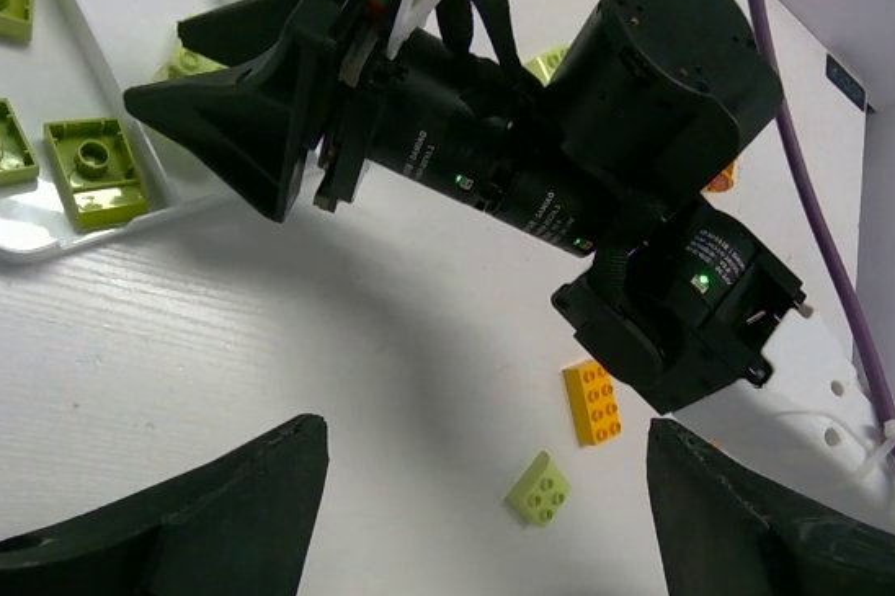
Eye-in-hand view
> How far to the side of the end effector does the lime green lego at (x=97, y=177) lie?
Left: 8 inches.
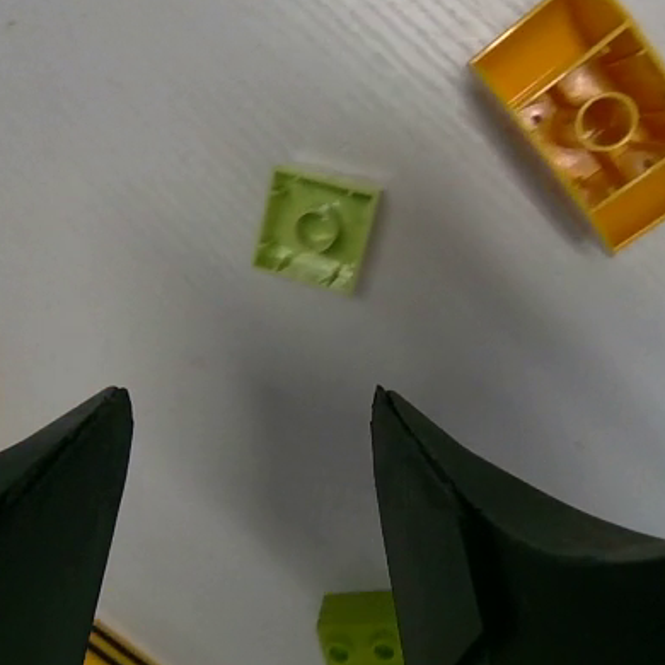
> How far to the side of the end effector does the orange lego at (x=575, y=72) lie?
Right: 3 inches.
